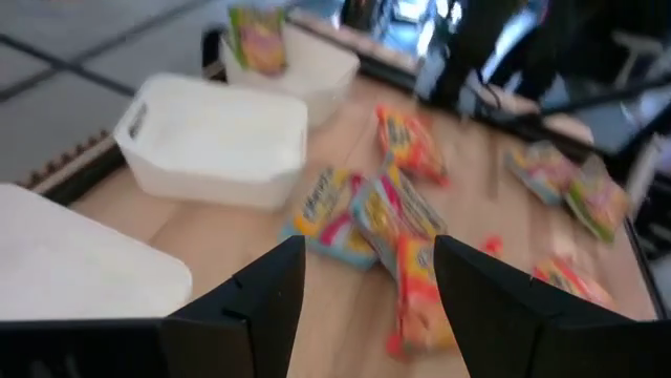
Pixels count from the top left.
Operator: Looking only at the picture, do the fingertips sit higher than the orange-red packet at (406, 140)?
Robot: no
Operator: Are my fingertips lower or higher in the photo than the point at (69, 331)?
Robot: higher
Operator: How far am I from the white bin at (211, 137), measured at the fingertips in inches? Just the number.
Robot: 16.2
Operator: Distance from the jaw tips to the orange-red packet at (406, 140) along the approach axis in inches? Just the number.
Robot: 17.1
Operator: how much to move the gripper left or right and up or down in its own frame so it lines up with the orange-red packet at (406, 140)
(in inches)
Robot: 3.7 to the right, 1.9 down
